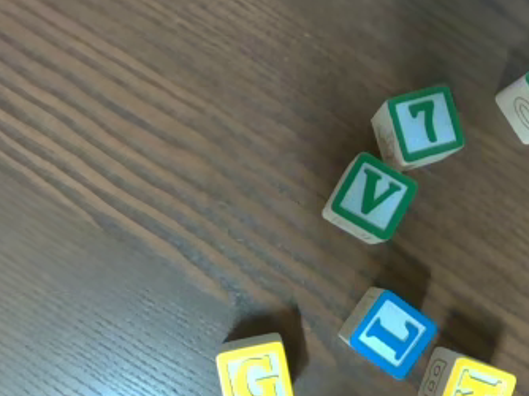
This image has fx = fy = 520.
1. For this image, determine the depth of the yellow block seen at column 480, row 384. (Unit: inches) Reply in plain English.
Maybe 9.1 in.
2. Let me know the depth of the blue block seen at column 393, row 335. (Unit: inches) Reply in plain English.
Its depth is about 9.0 in.
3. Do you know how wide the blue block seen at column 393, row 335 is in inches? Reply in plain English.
It measures about 1.2 in.
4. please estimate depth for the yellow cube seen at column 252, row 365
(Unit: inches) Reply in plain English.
Close to 8.9 in.
